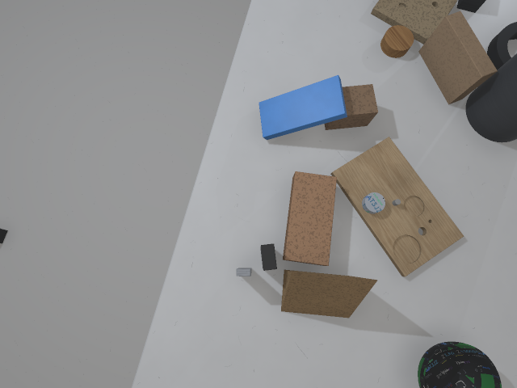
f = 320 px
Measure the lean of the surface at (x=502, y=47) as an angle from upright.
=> 90 degrees
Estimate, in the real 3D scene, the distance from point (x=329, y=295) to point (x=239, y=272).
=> 4.9 inches
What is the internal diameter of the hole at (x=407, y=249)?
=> 1.7 inches
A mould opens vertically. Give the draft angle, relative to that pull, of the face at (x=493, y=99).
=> 2 degrees
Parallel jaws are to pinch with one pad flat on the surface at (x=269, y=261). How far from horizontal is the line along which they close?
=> 90 degrees
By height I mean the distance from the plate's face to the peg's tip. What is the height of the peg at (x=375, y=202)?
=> 0.6 inches
